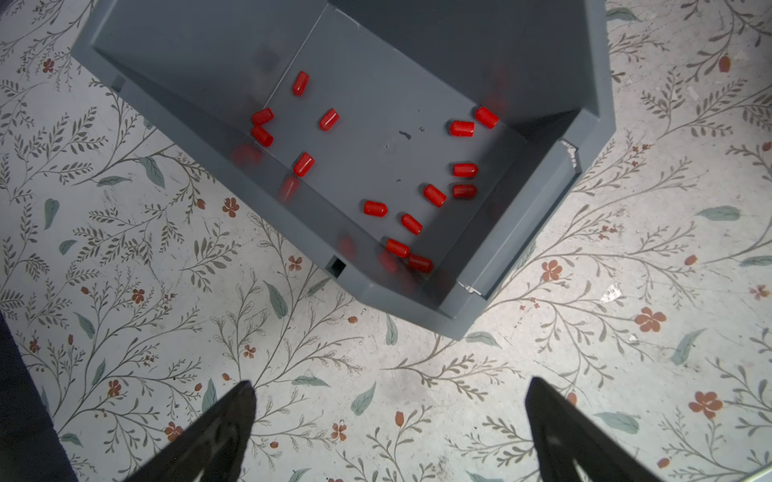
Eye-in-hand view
Operator: In order to align with the grey bin seen at (403, 62), should the arm translate left or right? Format: JSON
Robot: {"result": "right"}
Operator: Checking: how far is the grey bin seen at (403, 62) from my camera right now (cm)? Format: JSON
Robot: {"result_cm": 22.4}
Operator: How much should the hand move up or down, in its own frame, to line up with the grey bin seen at (403, 62) (cm)? Format: JSON Use signs: + is up.
Robot: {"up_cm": 11.0}
